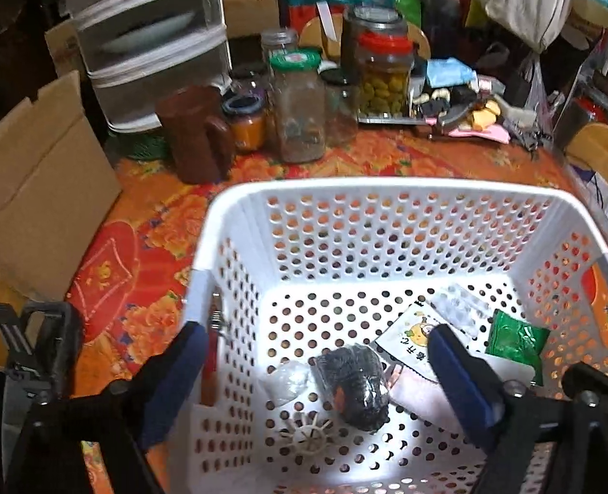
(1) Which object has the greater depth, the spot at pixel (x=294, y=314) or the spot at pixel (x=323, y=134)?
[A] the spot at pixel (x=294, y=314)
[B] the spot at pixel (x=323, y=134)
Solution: B
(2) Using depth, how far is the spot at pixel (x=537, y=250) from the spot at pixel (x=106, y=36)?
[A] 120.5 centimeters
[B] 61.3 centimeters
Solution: B
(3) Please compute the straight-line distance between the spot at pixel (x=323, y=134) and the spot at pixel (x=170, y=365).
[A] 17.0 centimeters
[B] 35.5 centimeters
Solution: B
